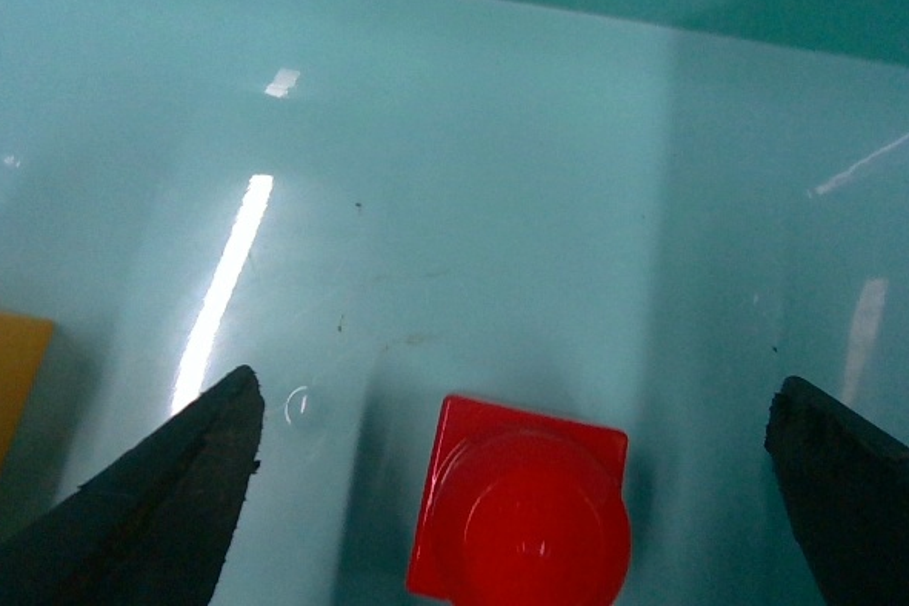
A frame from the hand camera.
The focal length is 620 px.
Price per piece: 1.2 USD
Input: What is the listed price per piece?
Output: 1.2 USD
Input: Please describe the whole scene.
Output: A shiny red piece with a square base and a round raised part sits on a glossy pale teal surface, between two dark gripper fingers. Part of a yellow-orange object shows at the left edge, and bright light reflections streak the surface.
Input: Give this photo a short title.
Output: Between the Gripper Fingers
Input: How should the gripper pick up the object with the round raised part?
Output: Center the fingers on either side of its square base and close them gently.
Input: Depth reading at the red block @ (522, 522)?
Output: Roughly 3 inches from the viewpoint.
